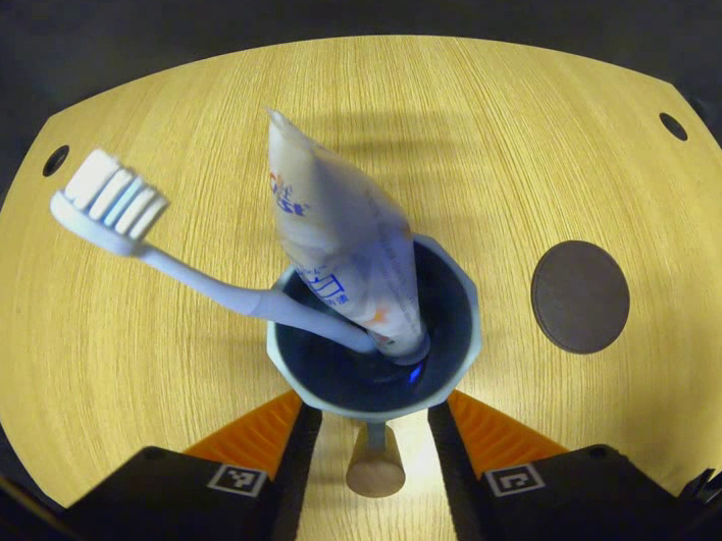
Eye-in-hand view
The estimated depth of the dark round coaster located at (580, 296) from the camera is 9 inches.
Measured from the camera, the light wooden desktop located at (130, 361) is 9 inches away.
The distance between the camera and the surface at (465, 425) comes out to 4 inches.
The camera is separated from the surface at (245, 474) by 3 inches.
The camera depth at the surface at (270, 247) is 10 inches.
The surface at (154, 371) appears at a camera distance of 9 inches.
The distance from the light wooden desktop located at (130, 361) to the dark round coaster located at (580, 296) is 16 inches.
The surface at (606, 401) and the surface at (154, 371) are 16 inches apart.
